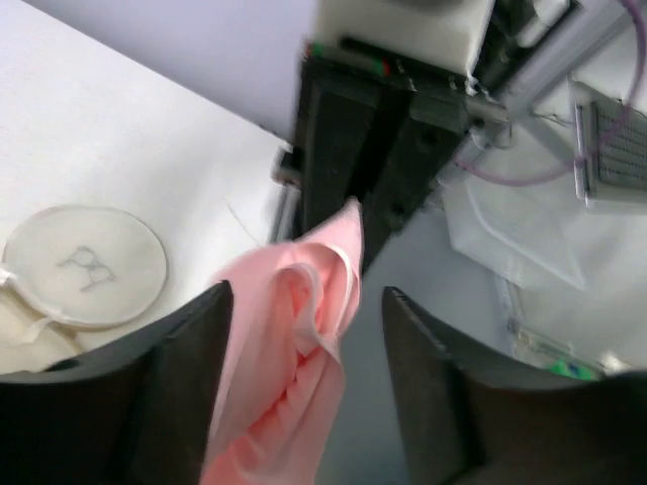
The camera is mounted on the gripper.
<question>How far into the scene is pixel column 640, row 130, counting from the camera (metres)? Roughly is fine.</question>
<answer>0.71 metres</answer>
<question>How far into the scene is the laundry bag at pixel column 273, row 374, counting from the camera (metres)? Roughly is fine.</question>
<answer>0.12 metres</answer>
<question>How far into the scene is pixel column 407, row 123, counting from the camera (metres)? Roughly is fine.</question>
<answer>0.13 metres</answer>
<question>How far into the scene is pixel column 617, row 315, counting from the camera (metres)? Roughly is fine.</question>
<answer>1.35 metres</answer>
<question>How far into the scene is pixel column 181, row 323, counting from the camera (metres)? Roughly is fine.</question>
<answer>0.10 metres</answer>
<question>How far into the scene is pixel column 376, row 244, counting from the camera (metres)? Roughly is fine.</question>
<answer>0.17 metres</answer>
